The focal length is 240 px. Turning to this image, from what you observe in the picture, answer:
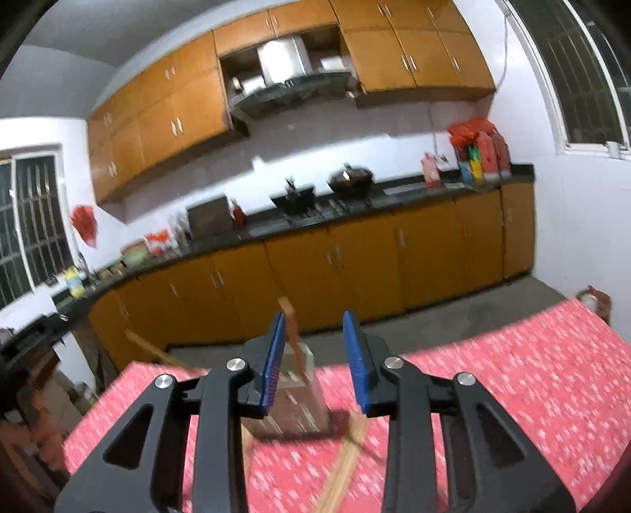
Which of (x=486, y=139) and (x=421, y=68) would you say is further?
(x=486, y=139)

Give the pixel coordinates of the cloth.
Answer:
(531, 375)

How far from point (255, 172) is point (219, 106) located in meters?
0.622

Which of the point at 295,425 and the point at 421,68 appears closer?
the point at 295,425

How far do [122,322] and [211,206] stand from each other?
1.173 m

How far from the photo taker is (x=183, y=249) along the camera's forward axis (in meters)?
1.627

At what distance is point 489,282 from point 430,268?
527mm

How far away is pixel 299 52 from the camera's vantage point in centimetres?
124.1

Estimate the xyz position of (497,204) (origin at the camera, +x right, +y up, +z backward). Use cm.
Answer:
(116.4, 33.3, -121.4)

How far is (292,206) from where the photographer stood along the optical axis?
1522 millimetres

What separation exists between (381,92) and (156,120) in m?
1.656

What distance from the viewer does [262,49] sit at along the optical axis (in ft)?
4.054

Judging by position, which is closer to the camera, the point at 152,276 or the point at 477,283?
the point at 477,283

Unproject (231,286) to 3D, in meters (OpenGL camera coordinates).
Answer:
(-0.533, -0.191, -1.486)

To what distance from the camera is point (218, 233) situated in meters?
1.881

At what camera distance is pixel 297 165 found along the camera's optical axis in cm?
178.2

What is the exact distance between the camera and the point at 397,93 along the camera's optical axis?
1334 millimetres

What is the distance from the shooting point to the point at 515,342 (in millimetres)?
322
